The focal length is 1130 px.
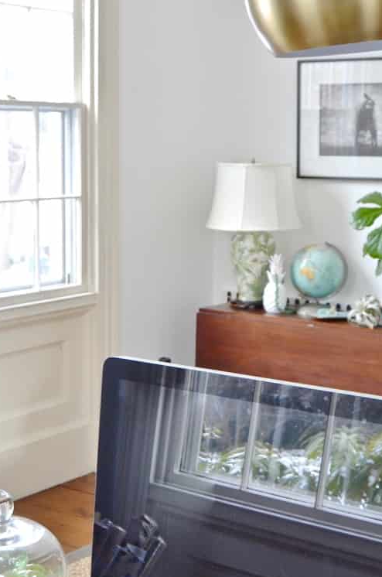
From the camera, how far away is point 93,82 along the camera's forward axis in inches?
180

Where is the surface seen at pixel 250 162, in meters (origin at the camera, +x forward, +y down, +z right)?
(5.18, -0.57, 0.27)

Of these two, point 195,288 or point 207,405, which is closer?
point 207,405

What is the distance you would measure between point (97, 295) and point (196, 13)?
1.39 m

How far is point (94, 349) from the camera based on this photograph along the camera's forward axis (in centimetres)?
473

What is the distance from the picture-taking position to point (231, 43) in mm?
5290

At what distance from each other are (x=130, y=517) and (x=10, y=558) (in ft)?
0.78

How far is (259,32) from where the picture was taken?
1.29 m

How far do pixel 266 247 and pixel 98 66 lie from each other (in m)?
1.09

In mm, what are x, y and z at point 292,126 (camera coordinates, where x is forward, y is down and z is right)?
(5123, -730, 459)

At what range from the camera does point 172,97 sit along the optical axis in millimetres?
5025

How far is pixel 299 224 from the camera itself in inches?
195

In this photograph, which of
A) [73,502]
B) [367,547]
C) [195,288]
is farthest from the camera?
[195,288]

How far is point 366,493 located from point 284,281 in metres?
4.00

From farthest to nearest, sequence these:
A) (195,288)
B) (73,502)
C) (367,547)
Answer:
(195,288)
(73,502)
(367,547)

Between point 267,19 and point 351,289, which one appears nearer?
point 267,19

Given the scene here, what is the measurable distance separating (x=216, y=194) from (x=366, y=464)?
3.78 meters

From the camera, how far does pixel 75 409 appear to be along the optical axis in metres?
4.73

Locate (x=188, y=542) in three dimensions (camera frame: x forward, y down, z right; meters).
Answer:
(1.32, 0.30, 0.00)

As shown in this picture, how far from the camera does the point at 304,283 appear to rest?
4928 millimetres

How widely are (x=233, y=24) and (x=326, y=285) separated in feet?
4.35

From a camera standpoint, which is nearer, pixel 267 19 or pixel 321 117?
pixel 267 19

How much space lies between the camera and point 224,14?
5266mm
